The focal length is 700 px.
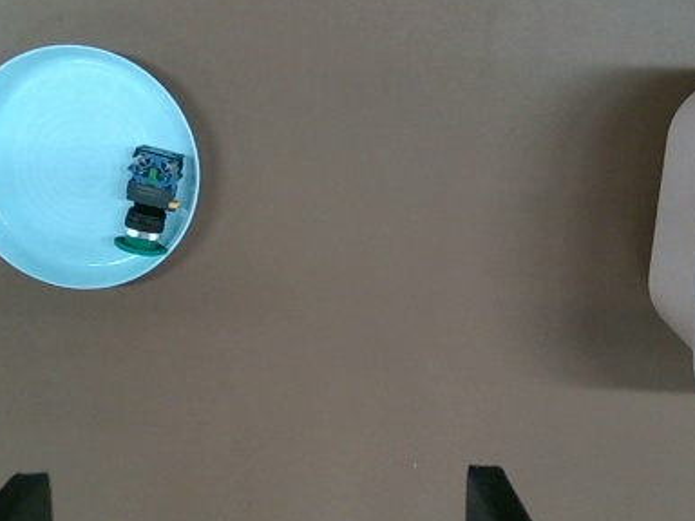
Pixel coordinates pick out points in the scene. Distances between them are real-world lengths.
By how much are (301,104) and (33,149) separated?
0.684 feet

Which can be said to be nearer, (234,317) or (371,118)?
(371,118)

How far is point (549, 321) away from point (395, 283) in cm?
12.8

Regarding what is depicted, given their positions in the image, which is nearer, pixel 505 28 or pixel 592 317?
pixel 505 28

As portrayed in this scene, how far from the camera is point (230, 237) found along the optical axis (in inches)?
21.52

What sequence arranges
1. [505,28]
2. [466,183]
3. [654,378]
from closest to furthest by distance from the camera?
[505,28]
[466,183]
[654,378]

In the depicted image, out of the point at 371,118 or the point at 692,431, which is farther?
the point at 692,431

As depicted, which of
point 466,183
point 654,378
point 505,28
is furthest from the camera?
point 654,378

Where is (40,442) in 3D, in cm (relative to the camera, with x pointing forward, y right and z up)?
(59.4, -26.3, -15.5)

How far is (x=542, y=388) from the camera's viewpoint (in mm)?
591

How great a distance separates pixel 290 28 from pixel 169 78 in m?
0.098

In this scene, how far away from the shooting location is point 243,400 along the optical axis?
1.926ft

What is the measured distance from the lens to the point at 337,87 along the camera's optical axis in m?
0.516

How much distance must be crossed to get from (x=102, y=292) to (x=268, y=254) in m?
0.139

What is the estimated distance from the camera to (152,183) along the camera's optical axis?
0.500 meters

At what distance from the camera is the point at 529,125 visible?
0.529 m

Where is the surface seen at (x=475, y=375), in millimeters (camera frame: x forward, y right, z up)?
(586, 103, -93)

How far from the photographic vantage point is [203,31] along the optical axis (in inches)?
19.73

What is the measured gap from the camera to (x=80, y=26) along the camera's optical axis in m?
0.497

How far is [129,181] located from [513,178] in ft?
0.942

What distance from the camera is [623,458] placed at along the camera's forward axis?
0.611 meters

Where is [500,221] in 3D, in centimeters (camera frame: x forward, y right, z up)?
(54.9, 11.8, 3.1)

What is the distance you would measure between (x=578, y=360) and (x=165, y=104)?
385 millimetres
